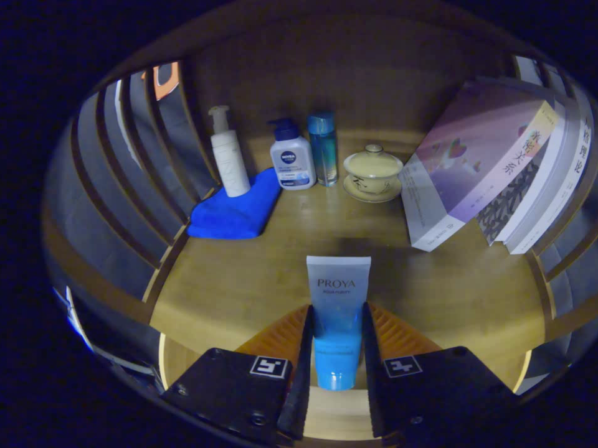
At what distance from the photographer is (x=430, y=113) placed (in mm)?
193

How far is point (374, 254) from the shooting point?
19.7 cm

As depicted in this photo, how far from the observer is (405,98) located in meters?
0.191

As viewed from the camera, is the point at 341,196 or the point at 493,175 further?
the point at 341,196

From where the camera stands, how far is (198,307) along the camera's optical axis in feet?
0.625

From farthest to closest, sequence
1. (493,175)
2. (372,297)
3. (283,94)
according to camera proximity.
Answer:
1. (283,94)
2. (372,297)
3. (493,175)

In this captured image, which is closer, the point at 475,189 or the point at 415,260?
the point at 475,189

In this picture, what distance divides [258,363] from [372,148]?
0.856 feet

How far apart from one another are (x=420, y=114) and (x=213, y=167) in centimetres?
37.3

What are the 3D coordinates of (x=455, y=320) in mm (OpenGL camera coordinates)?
(133, -102, -118)

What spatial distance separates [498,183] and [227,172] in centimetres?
34.2

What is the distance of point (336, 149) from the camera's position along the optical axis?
282 mm

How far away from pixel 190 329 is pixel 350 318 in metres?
0.181

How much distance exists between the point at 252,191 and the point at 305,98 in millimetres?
178

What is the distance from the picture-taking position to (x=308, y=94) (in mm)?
227

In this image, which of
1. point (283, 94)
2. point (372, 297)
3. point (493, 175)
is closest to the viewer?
point (493, 175)

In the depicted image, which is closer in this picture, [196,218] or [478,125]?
[478,125]

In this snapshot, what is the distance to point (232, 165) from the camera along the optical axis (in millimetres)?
297

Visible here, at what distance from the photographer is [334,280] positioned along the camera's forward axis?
0.409 feet

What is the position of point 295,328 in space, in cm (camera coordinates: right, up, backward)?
(-0.5, -7.2, -10.7)

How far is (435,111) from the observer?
18.6 centimetres

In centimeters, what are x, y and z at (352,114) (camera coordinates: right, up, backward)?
(6.6, 17.8, -23.6)

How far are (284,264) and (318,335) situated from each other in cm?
10.1
